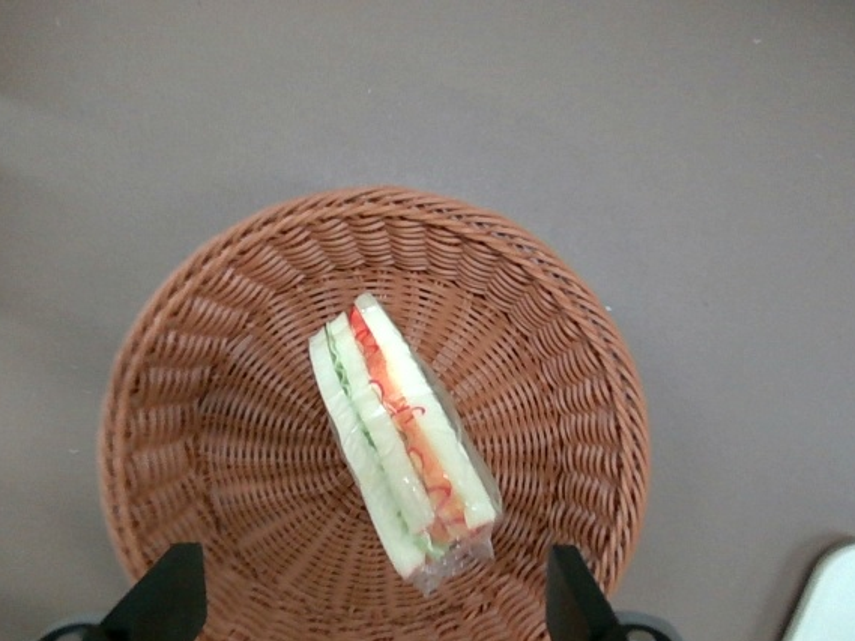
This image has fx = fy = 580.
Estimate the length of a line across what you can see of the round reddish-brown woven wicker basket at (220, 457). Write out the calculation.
Actual span ≈ 29.0 cm
Edge pixels: (99, 453), (648, 453)
Apparent span = 648 - 99 = 549 px
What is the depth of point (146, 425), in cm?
31.9
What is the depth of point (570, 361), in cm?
32.5
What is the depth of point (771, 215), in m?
0.357
